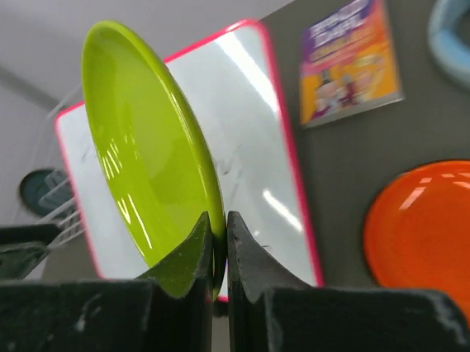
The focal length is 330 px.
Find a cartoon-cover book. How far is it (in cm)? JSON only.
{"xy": [348, 69], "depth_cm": 44.4}
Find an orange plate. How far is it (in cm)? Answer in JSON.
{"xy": [429, 228], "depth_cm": 30.9}
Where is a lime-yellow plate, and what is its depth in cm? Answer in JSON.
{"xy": [152, 149], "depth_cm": 19.7}
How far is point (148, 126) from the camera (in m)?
0.192
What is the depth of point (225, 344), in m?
0.401
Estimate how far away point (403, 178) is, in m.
0.329
